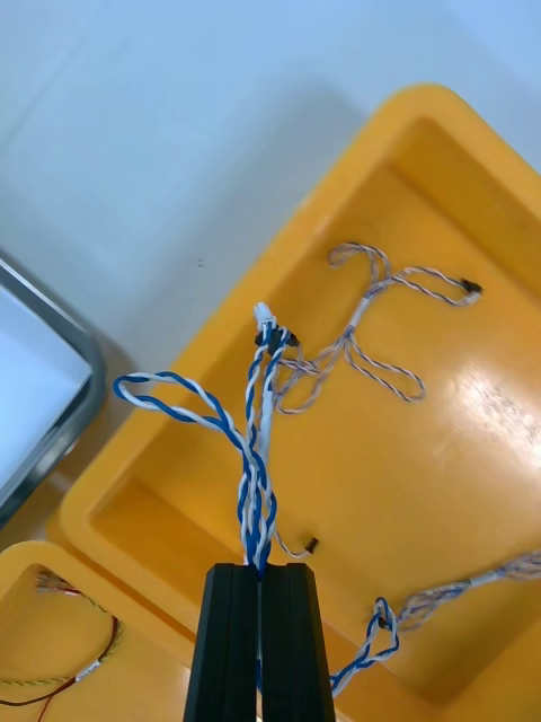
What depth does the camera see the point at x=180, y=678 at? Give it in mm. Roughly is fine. about 337 millimeters
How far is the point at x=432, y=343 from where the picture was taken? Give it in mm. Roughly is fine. about 292 millimeters
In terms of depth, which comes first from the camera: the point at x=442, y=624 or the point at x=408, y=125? the point at x=408, y=125
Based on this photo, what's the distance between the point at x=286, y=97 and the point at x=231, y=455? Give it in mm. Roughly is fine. about 232 millimeters
